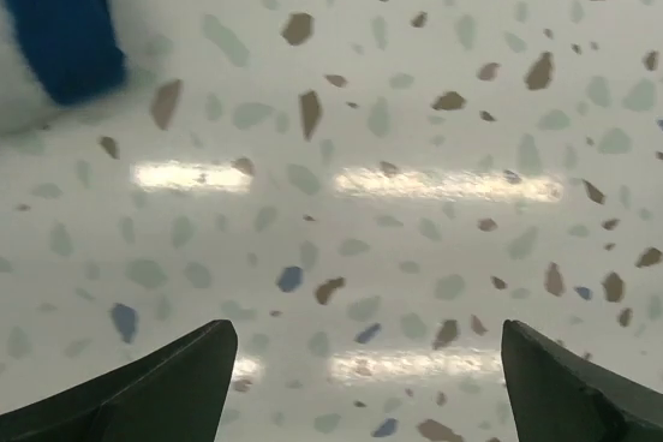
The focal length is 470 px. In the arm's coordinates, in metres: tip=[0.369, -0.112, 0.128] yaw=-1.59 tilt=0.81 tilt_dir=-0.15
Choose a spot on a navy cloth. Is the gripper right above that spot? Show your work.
Navy cloth: pixel (57, 4)
Where the gripper would land: (344, 289)
Error right in the picture ≈ -0.123 m
Error up in the picture ≈ 0.126 m
Picture right, in the arm's axes = (cos(yaw), sin(yaw)) = (cos(-1.59), sin(-1.59)) = (-0.019, -1.000)
Picture up, in the arm's axes = (-sin(yaw), cos(yaw)) = (1.000, -0.019)
Move = error right · picture right + error up · picture up = -0.123 · (-0.019, -1.000) + 0.126 · (1.000, -0.019) = (0.128, 0.121) m
New position = tip + move = (0.369, -0.112) + (0.128, 0.121) = (0.497, 0.009) m
Length of the move = √(0.128² + 0.121²) = 0.176 m
Lined up (within 0.02 m)? 0.176 ≥ 0.02, so no
